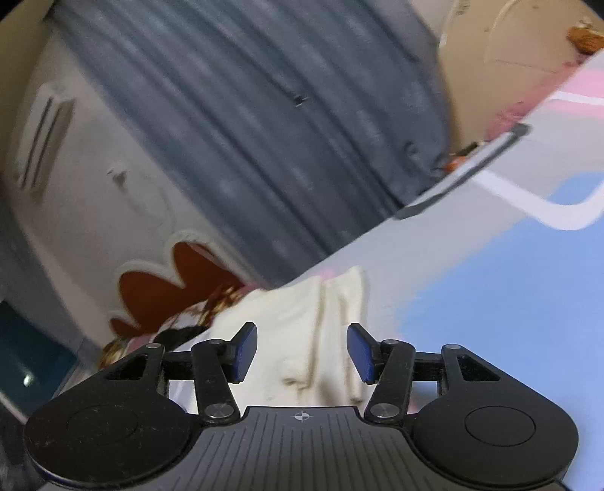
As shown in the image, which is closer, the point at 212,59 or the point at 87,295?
the point at 212,59

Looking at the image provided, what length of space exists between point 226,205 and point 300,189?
1.131 feet

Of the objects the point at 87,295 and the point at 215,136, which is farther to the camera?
the point at 87,295

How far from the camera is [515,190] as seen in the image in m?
0.216

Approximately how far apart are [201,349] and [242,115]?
3.878 feet

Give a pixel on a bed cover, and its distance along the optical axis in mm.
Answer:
(490, 302), 167 mm

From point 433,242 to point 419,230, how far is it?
3.6 cm

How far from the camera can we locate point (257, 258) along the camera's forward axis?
1.385m

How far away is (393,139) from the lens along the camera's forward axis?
993 mm

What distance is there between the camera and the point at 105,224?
1485 millimetres

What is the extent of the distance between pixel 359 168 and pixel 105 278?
184.6 cm

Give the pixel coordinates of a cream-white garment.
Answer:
[302,332]

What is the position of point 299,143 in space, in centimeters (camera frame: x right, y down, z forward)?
(-1.1, -50.0, 111.5)

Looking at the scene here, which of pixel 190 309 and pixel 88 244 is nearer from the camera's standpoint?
pixel 190 309

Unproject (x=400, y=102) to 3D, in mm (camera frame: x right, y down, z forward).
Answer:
(379, -612, 908)

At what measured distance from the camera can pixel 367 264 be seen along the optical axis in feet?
1.072

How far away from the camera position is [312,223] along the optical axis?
1.248 m

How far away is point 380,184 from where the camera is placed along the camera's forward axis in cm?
113.0

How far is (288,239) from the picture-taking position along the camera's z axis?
1.284 meters
